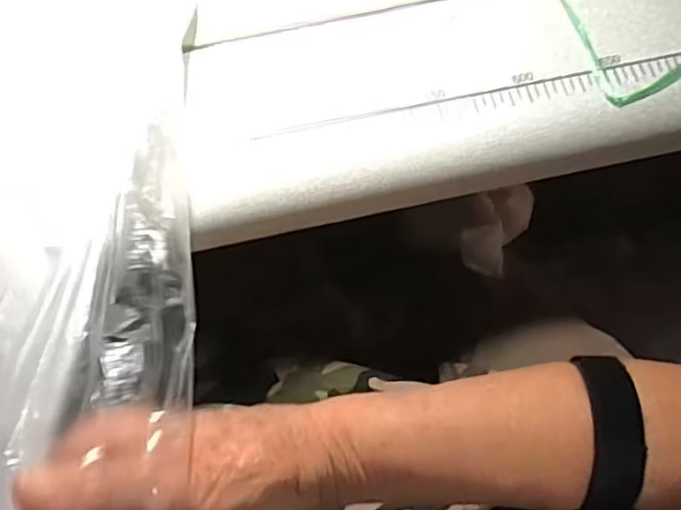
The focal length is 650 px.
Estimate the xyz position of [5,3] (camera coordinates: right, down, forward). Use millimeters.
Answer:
(-174, -130, 346)

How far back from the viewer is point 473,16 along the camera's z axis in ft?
1.250

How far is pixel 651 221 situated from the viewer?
33.27 inches

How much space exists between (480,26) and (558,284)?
2.155 feet

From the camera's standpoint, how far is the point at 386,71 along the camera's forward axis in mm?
373

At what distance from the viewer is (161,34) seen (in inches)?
14.74

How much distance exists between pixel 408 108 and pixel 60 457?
9.54 inches

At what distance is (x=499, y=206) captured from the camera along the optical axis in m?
0.529

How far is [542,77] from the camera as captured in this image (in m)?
0.363

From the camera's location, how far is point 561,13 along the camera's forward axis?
14.77 inches

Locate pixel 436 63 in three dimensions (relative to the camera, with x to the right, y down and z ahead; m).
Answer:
(0.054, -0.107, 0.370)

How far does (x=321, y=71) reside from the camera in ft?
1.240

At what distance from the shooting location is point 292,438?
0.847 feet

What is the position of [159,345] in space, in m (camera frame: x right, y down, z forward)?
(-0.067, 0.034, 0.239)

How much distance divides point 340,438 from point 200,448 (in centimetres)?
5.7
